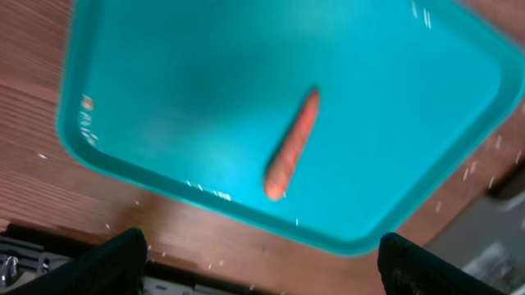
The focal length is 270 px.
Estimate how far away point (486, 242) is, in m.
0.33
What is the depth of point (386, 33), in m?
0.25
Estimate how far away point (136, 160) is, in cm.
29.9
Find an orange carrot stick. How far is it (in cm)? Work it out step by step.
Pixel: (280, 172)
Endpoints: (269, 197), (315, 89)
Span in pixels = √((315 - 269)² + (197 - 89)²) = 117 px
True span ≈ 12.7 cm
Distance from the camera = focal length × true span / span in pixels = 270 × 12.7 / 117 = 29.3 cm
